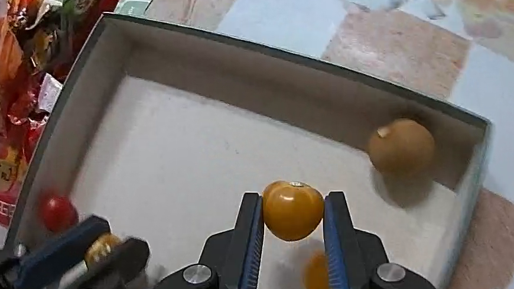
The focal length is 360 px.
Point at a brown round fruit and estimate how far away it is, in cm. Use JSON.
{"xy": [400, 148], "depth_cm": 13.5}
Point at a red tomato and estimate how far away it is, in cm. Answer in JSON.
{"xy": [58, 215], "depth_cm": 17.2}
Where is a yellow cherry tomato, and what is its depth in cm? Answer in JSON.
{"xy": [292, 204], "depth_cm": 11.2}
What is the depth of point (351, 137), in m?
0.16
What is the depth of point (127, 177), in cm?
18.5
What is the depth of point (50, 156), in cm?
17.9
